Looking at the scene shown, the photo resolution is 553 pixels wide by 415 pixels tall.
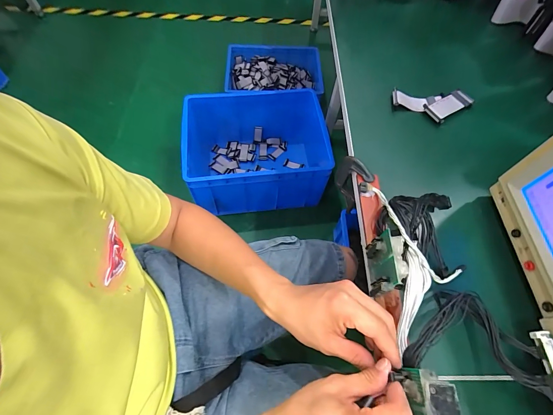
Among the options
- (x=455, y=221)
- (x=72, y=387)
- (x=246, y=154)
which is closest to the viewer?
(x=72, y=387)

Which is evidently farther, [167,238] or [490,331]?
[167,238]

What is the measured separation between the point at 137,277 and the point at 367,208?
32.2cm

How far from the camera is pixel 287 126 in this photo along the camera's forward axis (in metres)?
1.356

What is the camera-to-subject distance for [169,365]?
376 millimetres

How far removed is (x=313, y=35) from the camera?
7.000ft

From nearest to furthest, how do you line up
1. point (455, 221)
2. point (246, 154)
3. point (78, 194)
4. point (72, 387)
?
point (72, 387), point (78, 194), point (455, 221), point (246, 154)

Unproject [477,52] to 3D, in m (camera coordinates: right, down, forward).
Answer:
(0.436, -0.338, 0.625)

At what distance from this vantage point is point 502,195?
406 millimetres

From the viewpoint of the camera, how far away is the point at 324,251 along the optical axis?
61.5cm

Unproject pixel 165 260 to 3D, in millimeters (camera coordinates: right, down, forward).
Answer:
(-189, 90, 488)

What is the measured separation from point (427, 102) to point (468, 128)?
0.090m

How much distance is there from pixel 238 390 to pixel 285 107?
1.092 metres

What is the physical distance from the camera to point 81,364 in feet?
0.790

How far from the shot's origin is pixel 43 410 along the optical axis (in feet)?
0.685

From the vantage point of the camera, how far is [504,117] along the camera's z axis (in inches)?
21.31

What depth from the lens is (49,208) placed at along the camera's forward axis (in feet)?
0.760

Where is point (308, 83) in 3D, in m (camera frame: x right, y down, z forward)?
(0.177, -0.693, 1.608)

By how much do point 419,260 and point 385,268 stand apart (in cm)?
4.0

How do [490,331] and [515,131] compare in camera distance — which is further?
[515,131]

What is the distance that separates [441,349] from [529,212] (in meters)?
0.206

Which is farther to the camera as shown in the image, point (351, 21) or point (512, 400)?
point (351, 21)

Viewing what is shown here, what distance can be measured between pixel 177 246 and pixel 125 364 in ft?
0.604
